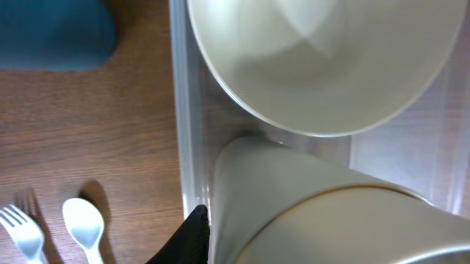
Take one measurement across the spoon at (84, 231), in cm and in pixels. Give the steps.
Actual span ≈ 3.3 cm
Endpoints: (74, 239), (103, 219)
Span in pixels = sqrt((103 - 74)^2 + (239 - 219)^2) = 35 px
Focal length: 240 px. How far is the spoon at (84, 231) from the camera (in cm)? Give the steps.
Depth = focal length * actual span / span in pixels = 240 * 3.3 / 35 = 22.6 cm
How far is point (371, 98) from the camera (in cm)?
16.7
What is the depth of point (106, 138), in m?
0.225
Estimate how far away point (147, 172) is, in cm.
23.5
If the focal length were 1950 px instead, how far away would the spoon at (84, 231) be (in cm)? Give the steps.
Depth = focal length * actual span / span in pixels = 1950 * 3.3 / 35 = 183.9 cm
